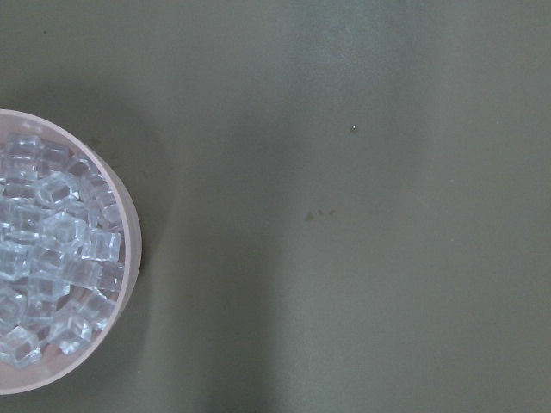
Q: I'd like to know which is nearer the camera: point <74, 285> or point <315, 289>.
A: Point <74, 285>
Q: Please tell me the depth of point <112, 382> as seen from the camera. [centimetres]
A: 36.7 centimeters
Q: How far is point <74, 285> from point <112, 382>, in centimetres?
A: 11.8 centimeters
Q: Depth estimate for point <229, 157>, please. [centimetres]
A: 36.3 centimeters
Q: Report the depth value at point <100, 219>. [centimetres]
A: 31.2 centimeters
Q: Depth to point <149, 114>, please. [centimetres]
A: 36.7 centimeters
